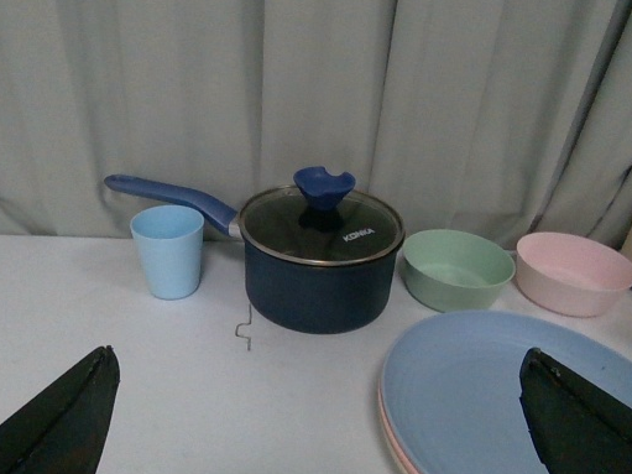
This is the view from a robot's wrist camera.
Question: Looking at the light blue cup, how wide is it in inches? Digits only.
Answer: 2.5

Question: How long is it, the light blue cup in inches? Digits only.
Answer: 4.0

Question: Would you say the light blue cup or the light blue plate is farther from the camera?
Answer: light blue cup

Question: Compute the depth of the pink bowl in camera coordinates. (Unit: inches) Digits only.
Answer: 22.8

